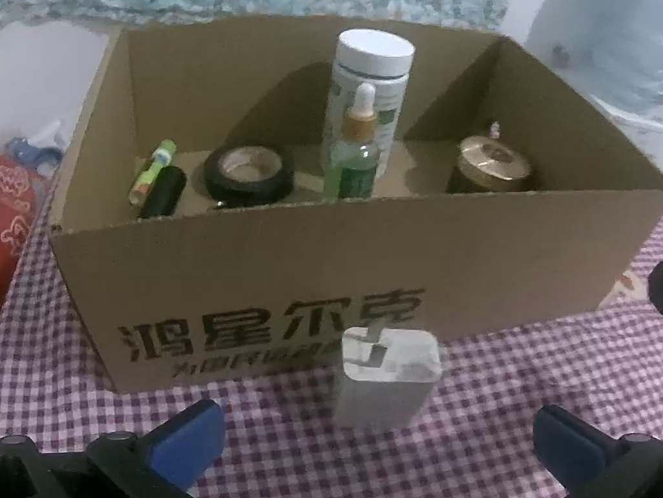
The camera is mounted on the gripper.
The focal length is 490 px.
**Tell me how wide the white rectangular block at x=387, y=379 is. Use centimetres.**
3.9 cm.

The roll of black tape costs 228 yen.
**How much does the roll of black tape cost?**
The roll of black tape costs 228 yen.

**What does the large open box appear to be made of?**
Brown cardboard

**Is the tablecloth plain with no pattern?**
No, the tablecloth has a checkered pattern.

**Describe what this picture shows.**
An open box holding a roll of black tape, a dropper bottle, a white-capped container and other small items sits on a checkered cloth, with a small white object in front of it and gripper fingers at the bottom edge.

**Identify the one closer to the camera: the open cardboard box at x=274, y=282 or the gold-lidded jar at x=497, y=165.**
The open cardboard box.

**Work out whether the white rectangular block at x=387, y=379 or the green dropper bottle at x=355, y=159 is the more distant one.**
The green dropper bottle.

